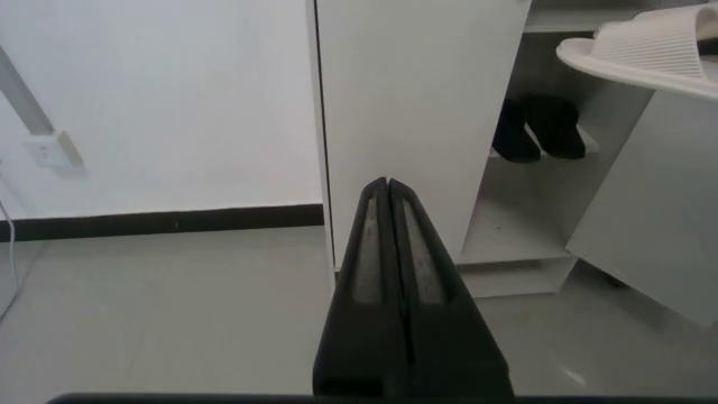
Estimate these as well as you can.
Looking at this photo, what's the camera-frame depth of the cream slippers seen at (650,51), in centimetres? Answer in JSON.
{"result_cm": 28.0}
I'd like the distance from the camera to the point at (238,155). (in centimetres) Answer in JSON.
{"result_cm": 79.2}
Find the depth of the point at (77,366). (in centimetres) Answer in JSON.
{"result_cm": 67.8}
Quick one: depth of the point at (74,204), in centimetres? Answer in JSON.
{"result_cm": 84.1}
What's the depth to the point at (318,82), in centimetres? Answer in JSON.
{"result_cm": 41.7}
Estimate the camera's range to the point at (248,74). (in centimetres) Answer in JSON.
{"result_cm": 68.1}
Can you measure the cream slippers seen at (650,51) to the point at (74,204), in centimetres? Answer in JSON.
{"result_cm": 104.7}
